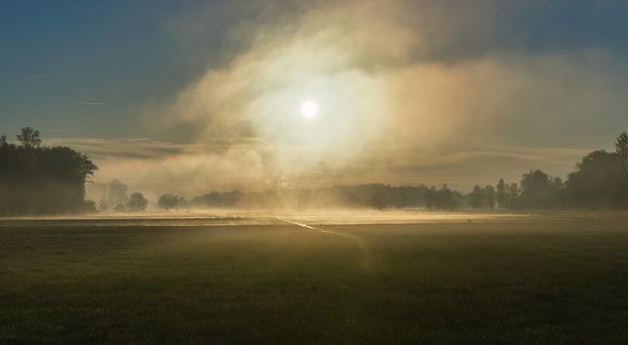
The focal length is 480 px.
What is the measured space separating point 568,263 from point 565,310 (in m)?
14.2

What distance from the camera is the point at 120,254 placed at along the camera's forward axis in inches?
1758

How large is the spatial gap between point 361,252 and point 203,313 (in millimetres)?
25369

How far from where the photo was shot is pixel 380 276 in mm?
30562

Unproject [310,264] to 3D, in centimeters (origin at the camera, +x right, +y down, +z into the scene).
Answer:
(-25, 697, 3586)

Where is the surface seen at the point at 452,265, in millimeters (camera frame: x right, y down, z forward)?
(10172, 6847, 34570)

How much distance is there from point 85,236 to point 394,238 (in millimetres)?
42357

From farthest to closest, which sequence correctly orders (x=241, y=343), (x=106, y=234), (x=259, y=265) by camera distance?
1. (x=106, y=234)
2. (x=259, y=265)
3. (x=241, y=343)

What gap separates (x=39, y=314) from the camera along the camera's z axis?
2147 centimetres

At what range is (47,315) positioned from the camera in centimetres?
2138

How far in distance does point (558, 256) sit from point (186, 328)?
103 feet

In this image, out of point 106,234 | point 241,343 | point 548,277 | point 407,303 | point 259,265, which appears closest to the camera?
point 241,343

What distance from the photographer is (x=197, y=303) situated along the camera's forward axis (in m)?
23.5

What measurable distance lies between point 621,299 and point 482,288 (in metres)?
6.73

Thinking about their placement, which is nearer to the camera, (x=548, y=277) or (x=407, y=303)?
(x=407, y=303)

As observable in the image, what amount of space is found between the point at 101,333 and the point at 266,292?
9431mm

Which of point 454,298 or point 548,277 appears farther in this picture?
point 548,277

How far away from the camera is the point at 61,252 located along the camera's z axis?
46762mm

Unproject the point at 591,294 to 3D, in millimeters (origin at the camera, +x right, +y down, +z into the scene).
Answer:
(14595, 6413, 24661)

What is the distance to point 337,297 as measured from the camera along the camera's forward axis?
2485 cm

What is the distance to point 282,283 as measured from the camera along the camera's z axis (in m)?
28.3

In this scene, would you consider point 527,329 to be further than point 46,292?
No

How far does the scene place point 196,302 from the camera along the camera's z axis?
2372cm
